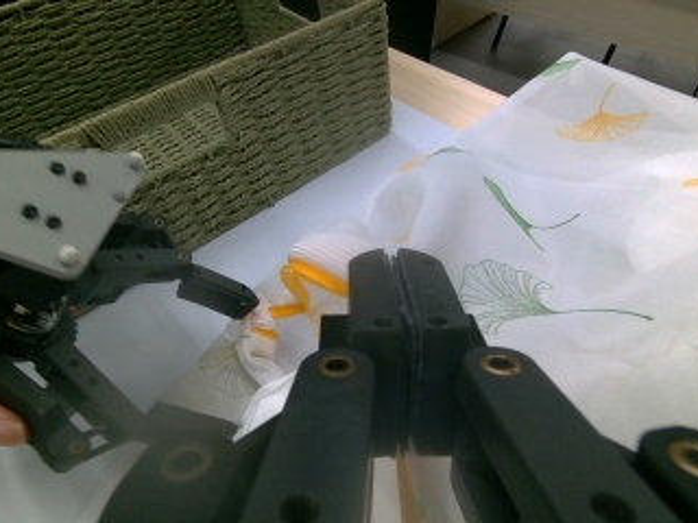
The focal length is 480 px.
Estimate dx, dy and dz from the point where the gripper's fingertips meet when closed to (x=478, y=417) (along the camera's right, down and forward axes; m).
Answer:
(0.009, 0.015, -0.046)

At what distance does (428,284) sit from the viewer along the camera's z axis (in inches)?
3.67

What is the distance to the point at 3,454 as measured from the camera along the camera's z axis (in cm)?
27.5

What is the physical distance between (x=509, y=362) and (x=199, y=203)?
31.2cm

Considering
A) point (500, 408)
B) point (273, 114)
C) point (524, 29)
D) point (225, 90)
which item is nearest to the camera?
point (500, 408)

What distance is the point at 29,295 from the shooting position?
0.563ft

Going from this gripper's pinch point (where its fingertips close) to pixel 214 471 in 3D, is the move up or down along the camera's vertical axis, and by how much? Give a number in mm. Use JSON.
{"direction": "down", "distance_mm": 17}

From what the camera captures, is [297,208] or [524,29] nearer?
[297,208]

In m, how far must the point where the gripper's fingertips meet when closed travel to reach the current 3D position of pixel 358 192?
0.285

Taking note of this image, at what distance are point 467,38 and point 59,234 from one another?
2.057m

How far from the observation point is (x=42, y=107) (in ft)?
1.565

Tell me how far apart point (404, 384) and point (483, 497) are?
0.021 metres

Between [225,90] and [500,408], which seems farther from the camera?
[225,90]

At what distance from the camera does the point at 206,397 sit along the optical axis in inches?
11.09

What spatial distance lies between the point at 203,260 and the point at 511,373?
1.050 ft

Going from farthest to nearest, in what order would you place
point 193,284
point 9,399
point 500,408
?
point 193,284, point 9,399, point 500,408

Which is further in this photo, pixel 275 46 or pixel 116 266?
pixel 275 46

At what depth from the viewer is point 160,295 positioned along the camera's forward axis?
1.116ft

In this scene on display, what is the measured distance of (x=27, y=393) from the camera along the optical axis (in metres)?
0.173

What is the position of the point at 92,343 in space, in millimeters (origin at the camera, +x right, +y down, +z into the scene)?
(-172, 55, 317)

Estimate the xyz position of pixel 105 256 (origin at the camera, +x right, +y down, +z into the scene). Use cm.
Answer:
(-11.3, -0.3, 22.1)

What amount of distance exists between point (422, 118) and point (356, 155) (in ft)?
0.256

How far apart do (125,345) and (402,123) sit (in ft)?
0.998

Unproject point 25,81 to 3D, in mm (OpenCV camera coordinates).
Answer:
(-313, -174, 456)

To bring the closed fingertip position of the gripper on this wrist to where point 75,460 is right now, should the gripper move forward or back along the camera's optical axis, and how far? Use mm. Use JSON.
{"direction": "forward", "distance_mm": 64}

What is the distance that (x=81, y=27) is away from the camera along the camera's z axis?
1.508 feet

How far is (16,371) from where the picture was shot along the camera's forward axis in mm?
178
